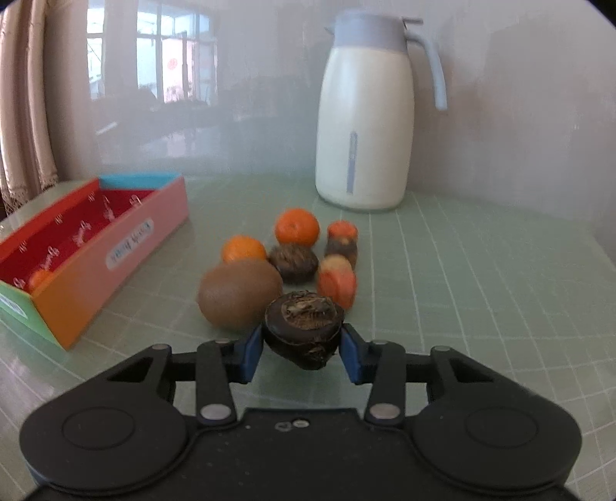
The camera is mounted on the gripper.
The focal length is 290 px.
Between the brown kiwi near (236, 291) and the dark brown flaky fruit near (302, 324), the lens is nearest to the dark brown flaky fruit.
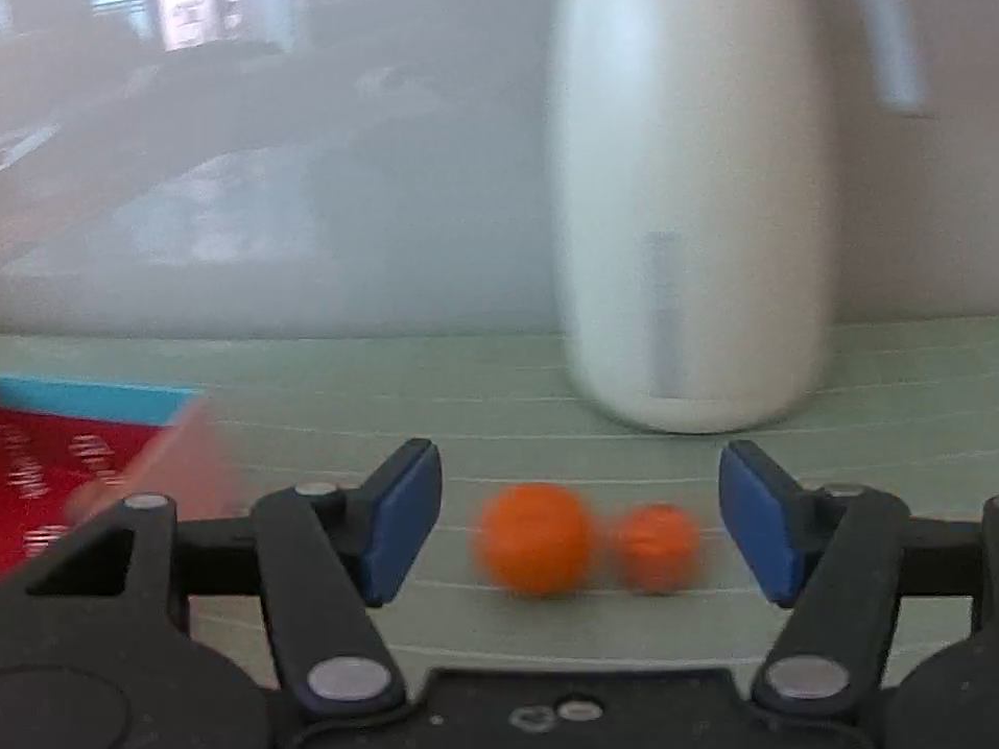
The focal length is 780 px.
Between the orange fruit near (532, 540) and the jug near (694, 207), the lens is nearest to the orange fruit.
